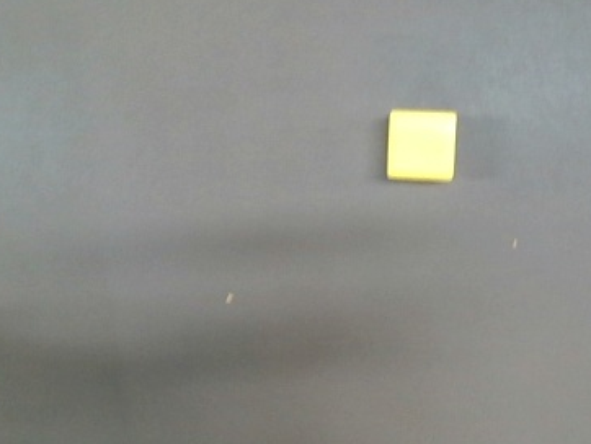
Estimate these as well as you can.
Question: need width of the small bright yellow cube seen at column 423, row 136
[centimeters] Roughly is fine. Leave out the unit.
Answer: 5

